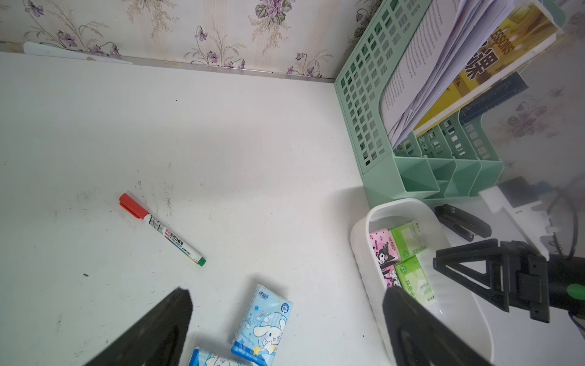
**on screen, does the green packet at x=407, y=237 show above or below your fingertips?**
above

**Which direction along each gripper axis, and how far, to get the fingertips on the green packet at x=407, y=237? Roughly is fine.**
right 8 in, down 6 in, forward 9 in

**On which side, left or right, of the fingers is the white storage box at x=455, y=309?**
right

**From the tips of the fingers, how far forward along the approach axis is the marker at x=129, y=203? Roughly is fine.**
approximately 7 in

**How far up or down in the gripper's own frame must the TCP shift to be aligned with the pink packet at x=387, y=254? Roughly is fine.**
down 7 in

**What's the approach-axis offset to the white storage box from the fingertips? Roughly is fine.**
approximately 6 in

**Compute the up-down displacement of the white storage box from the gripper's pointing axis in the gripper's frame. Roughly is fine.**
down 10 in

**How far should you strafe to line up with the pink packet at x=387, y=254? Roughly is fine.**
right 6 in

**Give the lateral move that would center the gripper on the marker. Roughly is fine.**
left 9 in

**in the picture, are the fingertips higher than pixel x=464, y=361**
yes

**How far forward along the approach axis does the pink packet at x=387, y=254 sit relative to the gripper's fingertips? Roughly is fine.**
approximately 8 in

